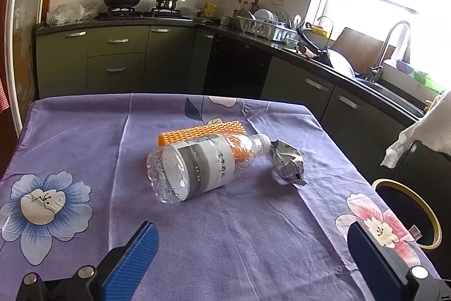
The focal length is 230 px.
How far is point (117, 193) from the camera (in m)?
0.24
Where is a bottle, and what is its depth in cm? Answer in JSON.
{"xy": [187, 169], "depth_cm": 24.5}
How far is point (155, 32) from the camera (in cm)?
143.5
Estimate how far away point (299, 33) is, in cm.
116.0
